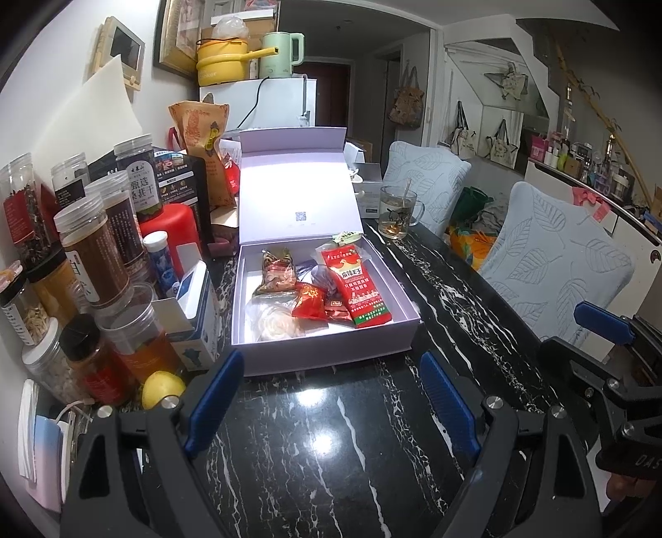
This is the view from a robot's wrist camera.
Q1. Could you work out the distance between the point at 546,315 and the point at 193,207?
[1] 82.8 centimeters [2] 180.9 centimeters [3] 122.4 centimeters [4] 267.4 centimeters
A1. [1] 82.8 centimeters

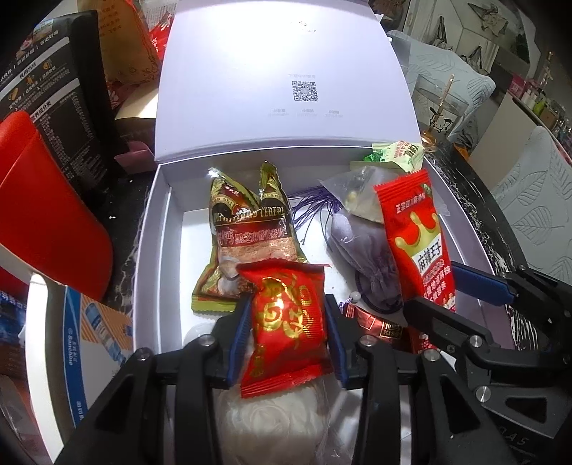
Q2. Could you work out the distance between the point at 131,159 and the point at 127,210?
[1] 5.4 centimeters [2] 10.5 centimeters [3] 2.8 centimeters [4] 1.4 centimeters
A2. [1] 5.4 centimeters

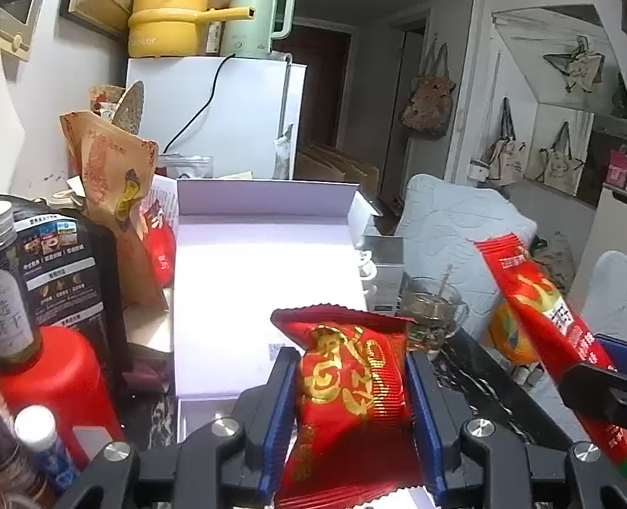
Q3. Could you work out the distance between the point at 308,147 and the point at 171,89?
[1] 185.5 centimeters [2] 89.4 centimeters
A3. [2] 89.4 centimeters

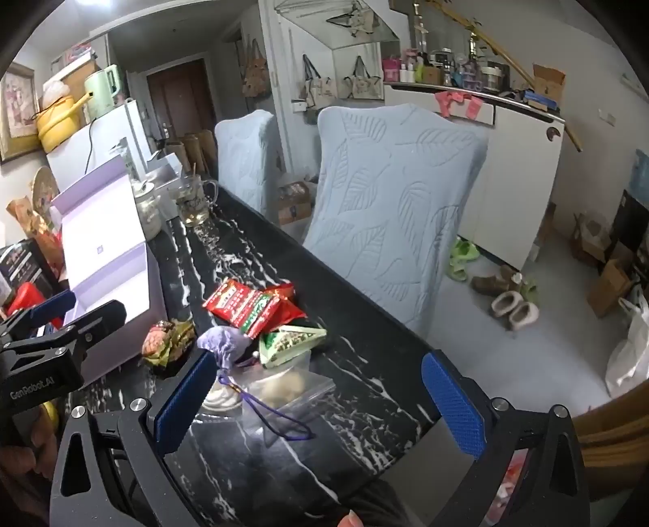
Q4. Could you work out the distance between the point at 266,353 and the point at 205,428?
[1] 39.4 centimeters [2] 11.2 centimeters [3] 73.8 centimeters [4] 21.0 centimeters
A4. [2] 11.2 centimeters

